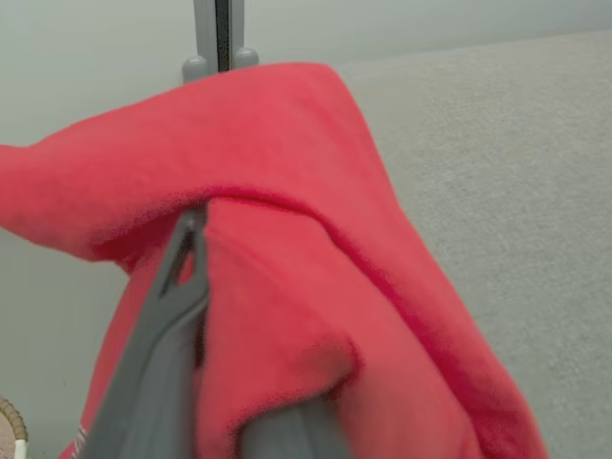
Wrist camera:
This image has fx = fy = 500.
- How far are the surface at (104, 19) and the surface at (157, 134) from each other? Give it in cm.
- 62.5 centimeters.
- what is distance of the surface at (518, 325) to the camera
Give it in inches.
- 10.8 inches.
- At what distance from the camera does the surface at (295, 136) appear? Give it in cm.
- 10.9 centimeters.
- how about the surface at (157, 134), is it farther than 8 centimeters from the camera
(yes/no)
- Yes.
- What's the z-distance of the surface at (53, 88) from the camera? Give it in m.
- 0.660 meters.
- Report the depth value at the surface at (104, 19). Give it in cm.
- 62.4 centimeters.
